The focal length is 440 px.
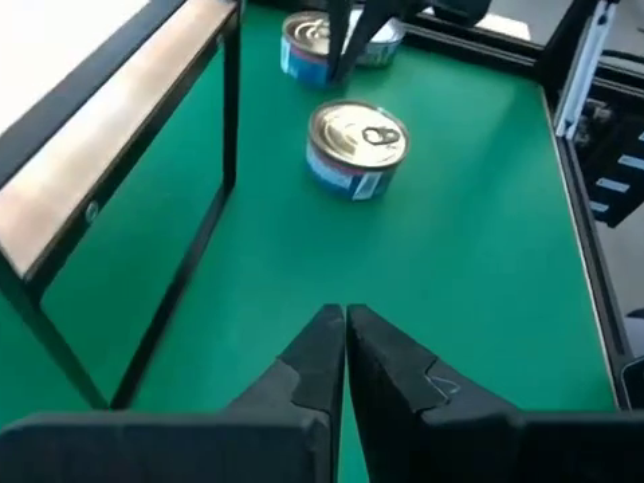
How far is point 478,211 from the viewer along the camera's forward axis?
0.391 m

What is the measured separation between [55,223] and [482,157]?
0.402 metres

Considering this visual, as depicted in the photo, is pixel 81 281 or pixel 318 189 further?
pixel 318 189

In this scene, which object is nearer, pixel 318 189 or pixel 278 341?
pixel 278 341

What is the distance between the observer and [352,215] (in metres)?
0.359

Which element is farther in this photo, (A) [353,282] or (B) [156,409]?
(A) [353,282]

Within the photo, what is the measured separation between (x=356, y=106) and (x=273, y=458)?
0.379 meters

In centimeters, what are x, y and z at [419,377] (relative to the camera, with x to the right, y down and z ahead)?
(1.5, 2.1, 6.8)

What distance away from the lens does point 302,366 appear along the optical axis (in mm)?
71

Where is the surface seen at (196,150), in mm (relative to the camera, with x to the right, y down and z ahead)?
(-108, -78, 369)

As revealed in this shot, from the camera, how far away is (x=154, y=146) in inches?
14.29

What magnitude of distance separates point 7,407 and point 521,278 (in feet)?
1.173

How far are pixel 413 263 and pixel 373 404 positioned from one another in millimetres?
268

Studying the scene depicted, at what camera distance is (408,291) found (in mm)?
323

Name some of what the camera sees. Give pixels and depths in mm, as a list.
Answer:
- tin (358, 134): 364 mm

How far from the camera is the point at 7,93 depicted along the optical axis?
0.531 feet

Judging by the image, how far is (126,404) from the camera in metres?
0.237

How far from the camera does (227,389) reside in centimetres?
25.4
